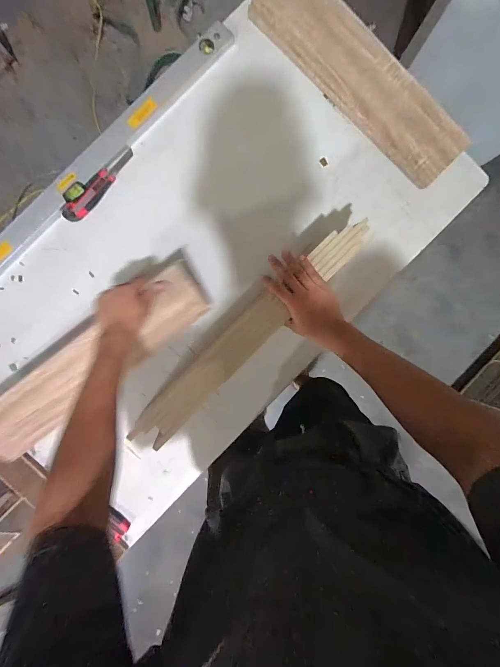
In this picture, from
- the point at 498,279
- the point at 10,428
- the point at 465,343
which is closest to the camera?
the point at 10,428

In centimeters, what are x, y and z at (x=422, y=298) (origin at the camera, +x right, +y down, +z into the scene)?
(89.8, -18.3, 164.3)

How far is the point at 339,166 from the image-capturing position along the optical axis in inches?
28.83

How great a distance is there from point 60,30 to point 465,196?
2.00 meters

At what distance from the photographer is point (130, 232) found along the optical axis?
743 mm

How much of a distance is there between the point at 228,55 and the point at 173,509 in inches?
41.40

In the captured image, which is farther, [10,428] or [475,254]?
[475,254]

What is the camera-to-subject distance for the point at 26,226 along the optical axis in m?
0.68

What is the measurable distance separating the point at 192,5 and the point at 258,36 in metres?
1.20

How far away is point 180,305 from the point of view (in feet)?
2.23

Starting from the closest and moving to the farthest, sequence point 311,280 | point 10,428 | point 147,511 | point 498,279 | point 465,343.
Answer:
point 311,280
point 10,428
point 147,511
point 498,279
point 465,343

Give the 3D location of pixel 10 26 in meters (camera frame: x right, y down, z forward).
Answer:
(-1.130, -1.450, 1.493)

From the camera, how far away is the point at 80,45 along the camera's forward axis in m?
1.58

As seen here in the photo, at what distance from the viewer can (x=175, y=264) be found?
2.099ft

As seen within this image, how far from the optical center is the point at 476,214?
4.678 feet

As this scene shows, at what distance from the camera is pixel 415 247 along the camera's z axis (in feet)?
2.47

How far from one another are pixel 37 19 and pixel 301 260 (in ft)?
6.49

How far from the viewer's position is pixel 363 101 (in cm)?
71.0

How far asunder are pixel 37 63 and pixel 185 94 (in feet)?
4.95

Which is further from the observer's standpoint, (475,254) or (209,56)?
(475,254)

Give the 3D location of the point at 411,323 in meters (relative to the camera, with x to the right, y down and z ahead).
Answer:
(0.767, -0.046, 1.504)

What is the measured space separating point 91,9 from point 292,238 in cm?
176.0
